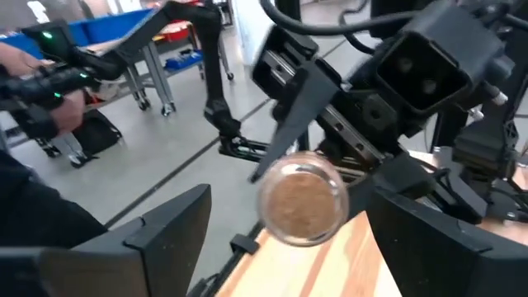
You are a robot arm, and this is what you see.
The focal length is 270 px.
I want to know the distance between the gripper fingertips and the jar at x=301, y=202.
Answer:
0.5 cm.
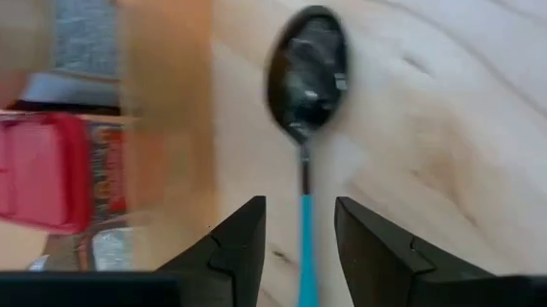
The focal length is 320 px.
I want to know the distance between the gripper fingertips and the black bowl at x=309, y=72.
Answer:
6.9 cm.
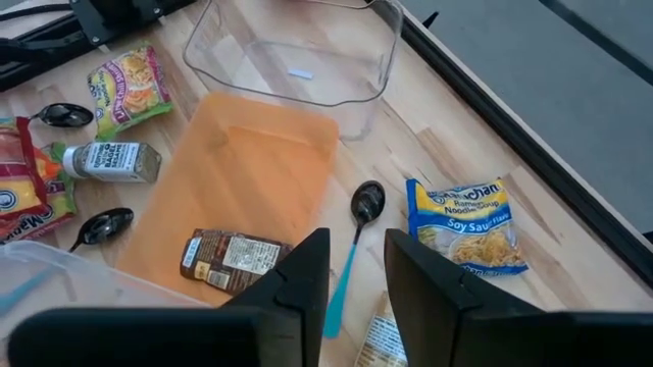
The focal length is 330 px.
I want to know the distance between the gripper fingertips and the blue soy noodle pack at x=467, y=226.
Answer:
31.0 cm.
